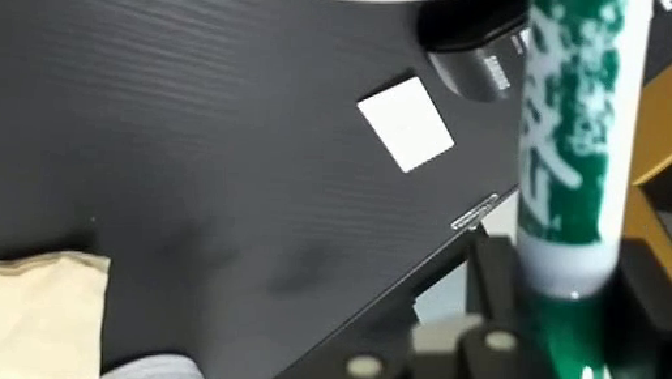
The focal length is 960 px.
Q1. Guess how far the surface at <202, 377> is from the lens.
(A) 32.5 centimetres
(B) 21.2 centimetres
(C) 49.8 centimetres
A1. C

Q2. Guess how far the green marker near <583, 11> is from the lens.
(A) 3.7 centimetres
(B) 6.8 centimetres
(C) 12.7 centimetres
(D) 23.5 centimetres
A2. C

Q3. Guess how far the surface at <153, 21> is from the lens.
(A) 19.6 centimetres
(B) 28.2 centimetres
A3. B

